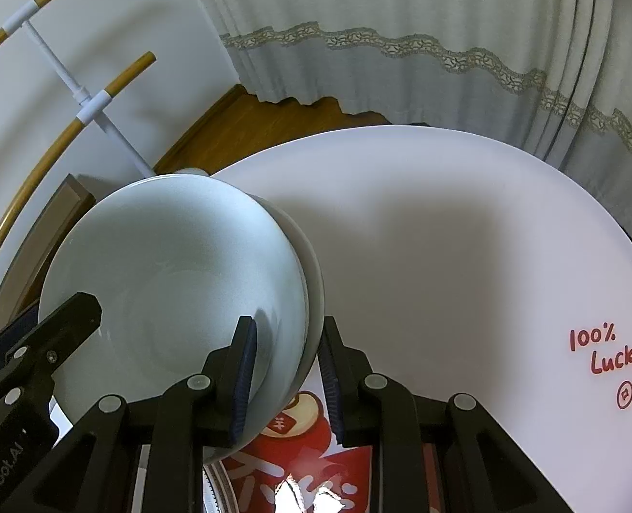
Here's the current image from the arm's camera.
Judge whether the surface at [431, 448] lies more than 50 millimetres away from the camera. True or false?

True.

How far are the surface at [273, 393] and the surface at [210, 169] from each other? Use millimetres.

1364 millimetres.

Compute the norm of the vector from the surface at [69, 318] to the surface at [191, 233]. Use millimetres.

81 millimetres.

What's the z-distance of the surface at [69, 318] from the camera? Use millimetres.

109 millimetres.

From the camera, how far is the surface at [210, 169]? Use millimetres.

1294 millimetres.

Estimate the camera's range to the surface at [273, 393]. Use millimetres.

101 millimetres.

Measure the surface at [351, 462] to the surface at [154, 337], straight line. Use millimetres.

135 millimetres.

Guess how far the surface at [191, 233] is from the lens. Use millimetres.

144 millimetres.

